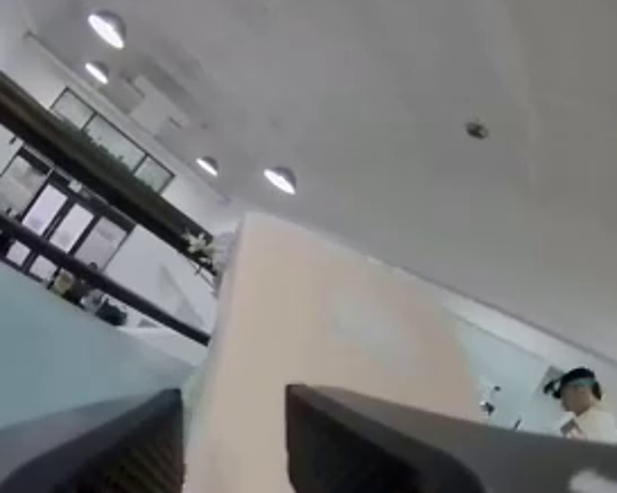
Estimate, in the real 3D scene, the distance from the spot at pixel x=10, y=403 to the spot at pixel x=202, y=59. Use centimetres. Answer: 520.6 centimetres
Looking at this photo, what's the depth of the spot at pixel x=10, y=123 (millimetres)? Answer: 432 millimetres
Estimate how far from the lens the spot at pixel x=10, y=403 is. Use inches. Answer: 9.1 inches
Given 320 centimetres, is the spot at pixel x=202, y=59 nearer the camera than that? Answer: No
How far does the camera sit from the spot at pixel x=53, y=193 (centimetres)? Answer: 514.8 centimetres
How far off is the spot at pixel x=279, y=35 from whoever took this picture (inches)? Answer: 137.1 inches
